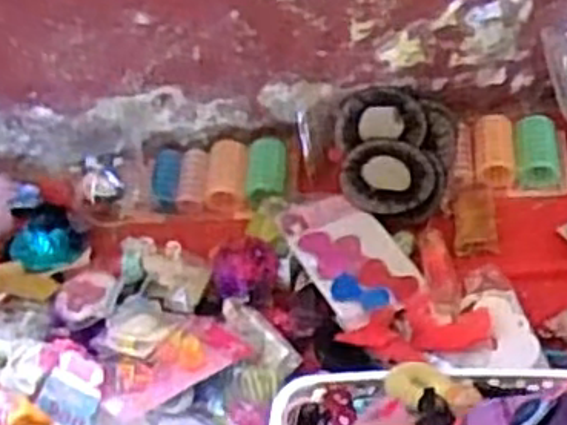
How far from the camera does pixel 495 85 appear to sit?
3.330ft

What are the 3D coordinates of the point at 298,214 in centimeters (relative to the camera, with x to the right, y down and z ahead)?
(1.5, 0.2, 90.5)

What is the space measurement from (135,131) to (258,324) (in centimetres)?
30.1

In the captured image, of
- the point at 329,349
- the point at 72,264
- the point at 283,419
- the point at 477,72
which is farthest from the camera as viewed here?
the point at 477,72

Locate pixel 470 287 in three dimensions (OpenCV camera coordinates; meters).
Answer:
(0.176, 0.071, 0.875)

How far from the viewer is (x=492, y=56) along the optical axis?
0.985 meters

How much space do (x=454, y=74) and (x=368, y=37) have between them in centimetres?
10.9

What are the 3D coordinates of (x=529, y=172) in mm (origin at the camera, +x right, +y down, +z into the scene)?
(253, -41, 963)

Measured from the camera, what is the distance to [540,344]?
0.797 metres

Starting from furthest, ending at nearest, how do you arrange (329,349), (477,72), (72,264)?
(477,72) > (72,264) > (329,349)

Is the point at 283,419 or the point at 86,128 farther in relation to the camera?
the point at 86,128

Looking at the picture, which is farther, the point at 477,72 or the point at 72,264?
the point at 477,72

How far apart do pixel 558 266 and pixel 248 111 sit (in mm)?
365

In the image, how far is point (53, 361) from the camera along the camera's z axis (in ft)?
2.494

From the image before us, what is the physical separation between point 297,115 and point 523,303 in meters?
0.310

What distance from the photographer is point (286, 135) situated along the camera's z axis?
3.438 feet

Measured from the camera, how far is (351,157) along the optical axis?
0.964 meters

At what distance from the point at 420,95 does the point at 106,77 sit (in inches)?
13.04

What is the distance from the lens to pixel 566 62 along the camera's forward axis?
3.263 ft

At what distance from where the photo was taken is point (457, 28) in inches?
37.66

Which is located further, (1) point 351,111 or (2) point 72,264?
(1) point 351,111

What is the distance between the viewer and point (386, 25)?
3.105 feet

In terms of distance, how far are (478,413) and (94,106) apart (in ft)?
2.107
